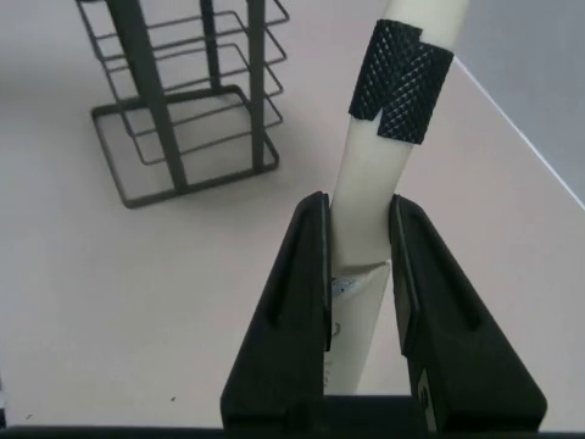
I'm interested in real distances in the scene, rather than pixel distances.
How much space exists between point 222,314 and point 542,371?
0.322 meters

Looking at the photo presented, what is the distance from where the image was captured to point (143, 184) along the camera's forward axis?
410 millimetres

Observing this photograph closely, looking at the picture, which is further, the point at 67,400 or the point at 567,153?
the point at 567,153

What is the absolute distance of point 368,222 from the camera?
0.375ft

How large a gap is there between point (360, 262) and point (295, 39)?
540 millimetres

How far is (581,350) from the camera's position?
0.398m

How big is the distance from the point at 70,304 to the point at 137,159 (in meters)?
0.155

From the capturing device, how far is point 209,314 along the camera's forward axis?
14.07 inches

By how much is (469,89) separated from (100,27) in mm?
516

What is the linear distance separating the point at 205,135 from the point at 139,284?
0.181 metres

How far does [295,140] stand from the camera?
476mm

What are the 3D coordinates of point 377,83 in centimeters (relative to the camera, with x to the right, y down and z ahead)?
(2.2, -3.5, 10.1)

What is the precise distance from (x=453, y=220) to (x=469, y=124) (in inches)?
6.85

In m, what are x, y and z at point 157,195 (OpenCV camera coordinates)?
(-0.129, -0.023, 0.399)

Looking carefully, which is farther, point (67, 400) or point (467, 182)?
point (467, 182)

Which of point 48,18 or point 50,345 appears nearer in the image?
point 50,345

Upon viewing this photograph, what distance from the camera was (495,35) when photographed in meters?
0.537

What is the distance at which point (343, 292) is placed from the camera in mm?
122

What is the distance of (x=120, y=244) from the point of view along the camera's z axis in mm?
378

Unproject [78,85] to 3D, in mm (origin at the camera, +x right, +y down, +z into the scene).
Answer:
(-240, -151, 469)

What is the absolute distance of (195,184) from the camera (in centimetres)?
40.8
